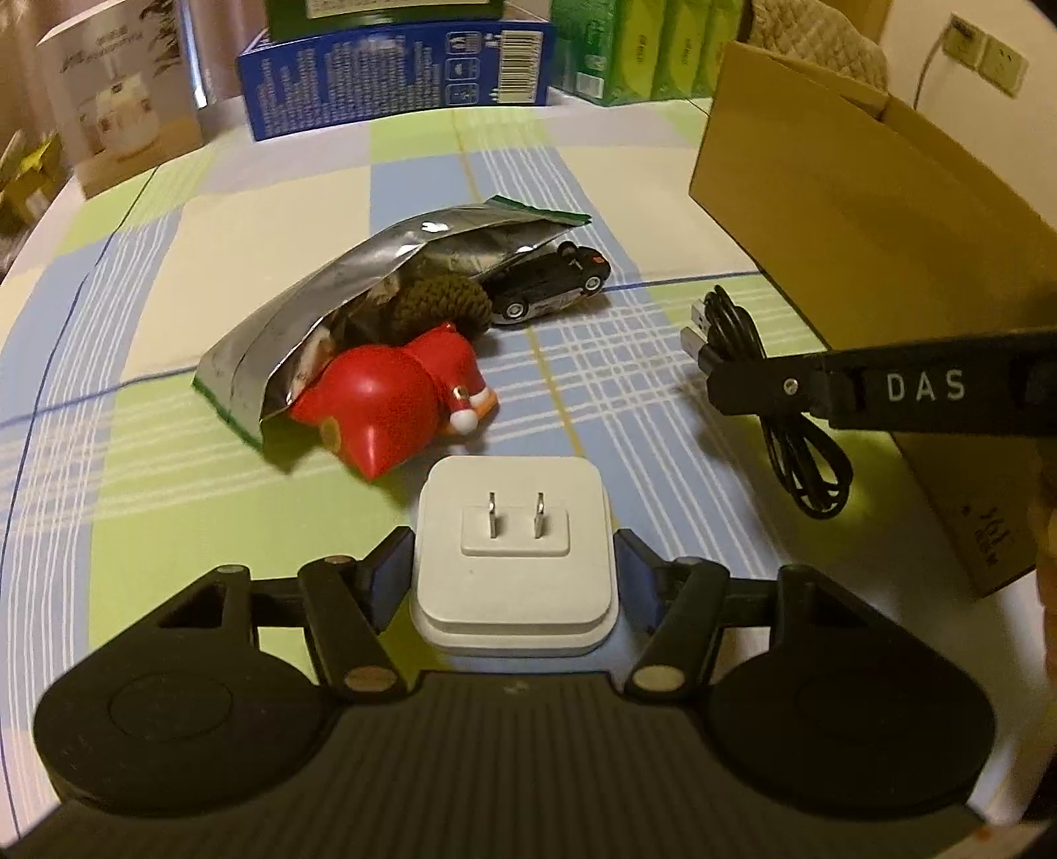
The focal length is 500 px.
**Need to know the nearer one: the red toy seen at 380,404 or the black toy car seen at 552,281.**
That would be the red toy.

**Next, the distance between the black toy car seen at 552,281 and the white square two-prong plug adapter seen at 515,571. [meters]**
About 0.149 meters, straight-line.

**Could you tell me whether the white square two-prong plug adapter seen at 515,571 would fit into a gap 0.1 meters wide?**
yes

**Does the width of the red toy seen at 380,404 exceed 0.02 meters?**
yes

